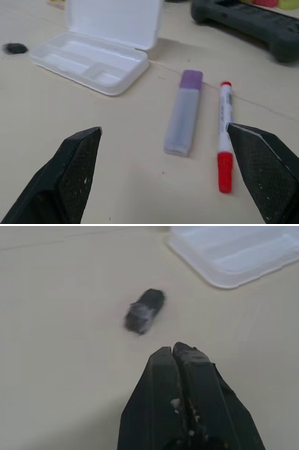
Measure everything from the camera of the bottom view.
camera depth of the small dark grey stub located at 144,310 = 18.2 centimeters
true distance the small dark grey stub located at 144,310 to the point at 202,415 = 12.7 centimeters
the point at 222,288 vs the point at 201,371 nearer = The point at 201,371
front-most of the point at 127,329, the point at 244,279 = The point at 127,329
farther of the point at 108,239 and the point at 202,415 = The point at 108,239
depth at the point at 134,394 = 7.1 centimeters
